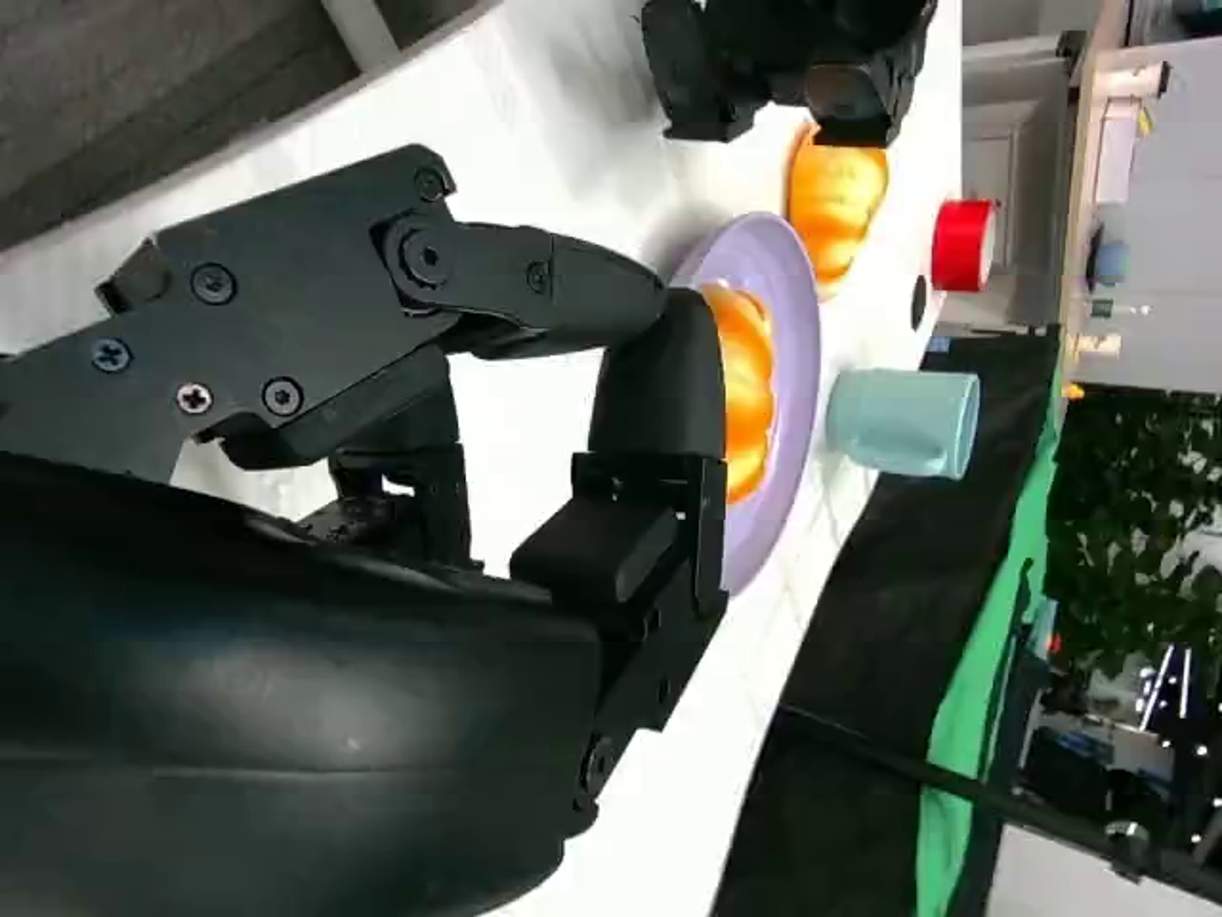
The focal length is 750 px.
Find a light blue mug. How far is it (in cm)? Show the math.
Location: (902, 426)
Endpoints: (897, 474), (905, 371)
Apparent size = √((905 − 897)² + (474 − 371)²) = 103 px
Real size ≈ 7.8 cm
Distance = focal length × real size / apparent size = 750 × 7.8 / 103 = 56.8 cm
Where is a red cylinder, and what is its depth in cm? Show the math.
Location: (965, 243)
Endpoints: (957, 293), (967, 198)
Apparent size = √((967 − 957)² + (293 − 198)²) = 96 px
Real size ≈ 9.6 cm
Distance = focal length × real size / apparent size = 750 × 9.6 / 96 = 75.0 cm
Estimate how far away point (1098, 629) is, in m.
4.195
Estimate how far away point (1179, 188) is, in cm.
196.7
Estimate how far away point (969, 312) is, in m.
2.288
